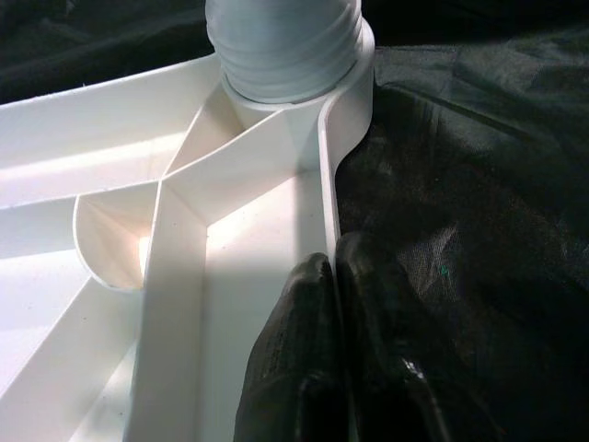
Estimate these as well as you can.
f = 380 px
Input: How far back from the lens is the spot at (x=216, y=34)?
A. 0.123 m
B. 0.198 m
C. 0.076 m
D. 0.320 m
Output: A
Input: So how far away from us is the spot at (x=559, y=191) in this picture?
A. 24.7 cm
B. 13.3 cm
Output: B
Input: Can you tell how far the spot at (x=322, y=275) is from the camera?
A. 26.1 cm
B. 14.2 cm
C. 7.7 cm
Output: C
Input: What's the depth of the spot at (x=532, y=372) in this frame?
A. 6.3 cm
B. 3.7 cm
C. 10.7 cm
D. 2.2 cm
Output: C
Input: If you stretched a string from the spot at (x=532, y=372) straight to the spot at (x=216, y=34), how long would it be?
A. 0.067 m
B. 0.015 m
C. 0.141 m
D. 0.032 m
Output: C
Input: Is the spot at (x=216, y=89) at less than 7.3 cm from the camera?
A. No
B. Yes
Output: A
